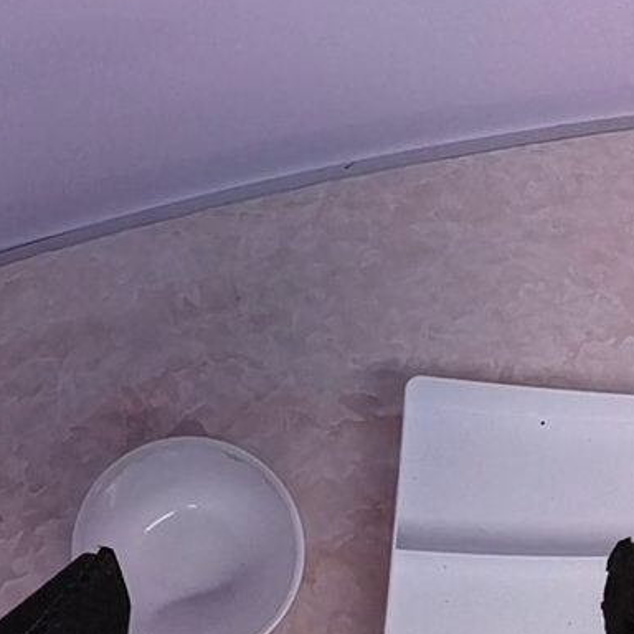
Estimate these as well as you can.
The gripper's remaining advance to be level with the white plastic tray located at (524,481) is 19 centimetres.
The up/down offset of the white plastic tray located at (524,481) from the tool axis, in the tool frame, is 16 centimetres down.
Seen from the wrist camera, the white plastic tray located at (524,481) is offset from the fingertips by 10 centimetres to the right.
